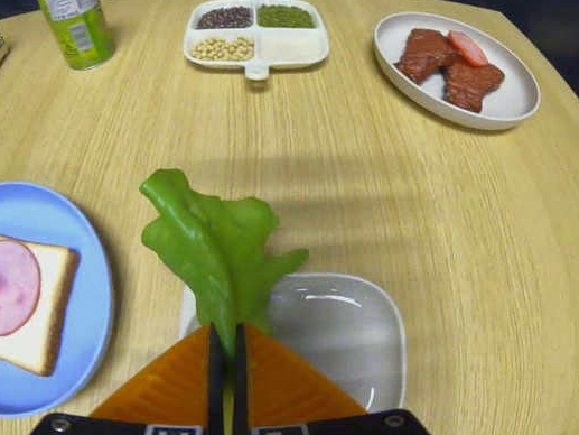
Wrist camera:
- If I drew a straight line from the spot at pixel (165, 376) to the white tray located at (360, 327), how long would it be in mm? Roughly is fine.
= 147
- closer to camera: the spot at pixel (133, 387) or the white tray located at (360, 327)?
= spot at pixel (133, 387)
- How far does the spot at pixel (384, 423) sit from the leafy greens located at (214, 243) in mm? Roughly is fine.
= 109
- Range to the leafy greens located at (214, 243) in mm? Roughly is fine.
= 157
